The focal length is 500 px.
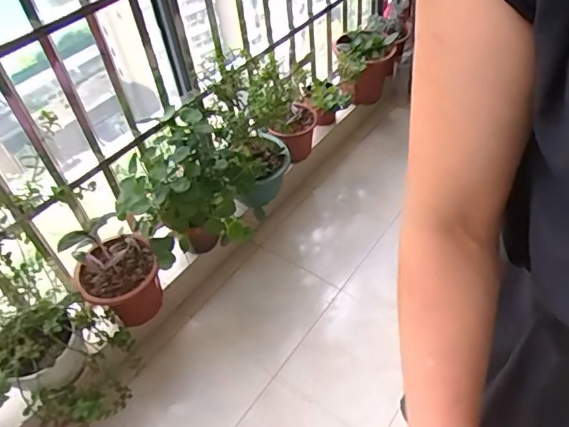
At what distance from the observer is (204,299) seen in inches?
55.40

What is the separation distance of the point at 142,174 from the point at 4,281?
0.356 m

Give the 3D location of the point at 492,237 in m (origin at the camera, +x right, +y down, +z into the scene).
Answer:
(0.147, 0.017, 0.343)

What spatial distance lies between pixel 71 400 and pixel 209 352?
0.328 meters

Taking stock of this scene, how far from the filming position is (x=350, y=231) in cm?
159.3

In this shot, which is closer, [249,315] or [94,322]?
[94,322]

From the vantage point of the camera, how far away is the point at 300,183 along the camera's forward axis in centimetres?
168.2

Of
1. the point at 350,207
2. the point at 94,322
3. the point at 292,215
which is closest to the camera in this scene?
the point at 94,322

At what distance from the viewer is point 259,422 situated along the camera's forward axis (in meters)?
1.194

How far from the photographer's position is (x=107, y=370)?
1179mm

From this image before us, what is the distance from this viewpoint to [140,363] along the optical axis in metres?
1.231

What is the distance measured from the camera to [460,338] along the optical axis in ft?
1.136

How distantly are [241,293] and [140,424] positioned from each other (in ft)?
1.354

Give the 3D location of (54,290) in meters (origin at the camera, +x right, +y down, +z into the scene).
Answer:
(-0.518, 0.171, 1.193)

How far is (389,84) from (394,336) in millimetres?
1047

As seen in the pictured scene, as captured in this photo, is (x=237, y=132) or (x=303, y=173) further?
(x=303, y=173)

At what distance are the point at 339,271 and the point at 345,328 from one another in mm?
197

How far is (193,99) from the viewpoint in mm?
1273

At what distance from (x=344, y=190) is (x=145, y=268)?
80.0cm

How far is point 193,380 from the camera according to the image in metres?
1.281

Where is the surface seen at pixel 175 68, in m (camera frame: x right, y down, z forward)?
(-0.307, -0.415, 1.429)

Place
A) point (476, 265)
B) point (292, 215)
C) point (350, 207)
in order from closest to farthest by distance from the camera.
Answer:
point (476, 265) < point (292, 215) < point (350, 207)
